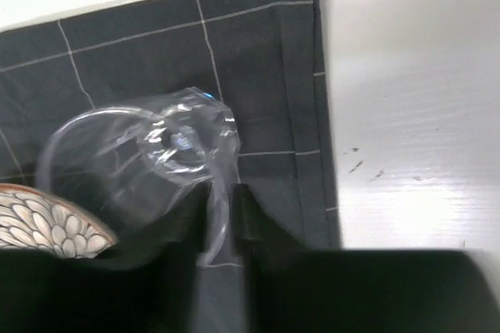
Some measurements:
To grab the plate seen at (25, 219), should the gripper move toward the right or left side of the image?
Answer:
left
Moving the plate seen at (25, 219) away from the photo's centre by pushing: which side is the pusher on, left or right?
Answer:
right
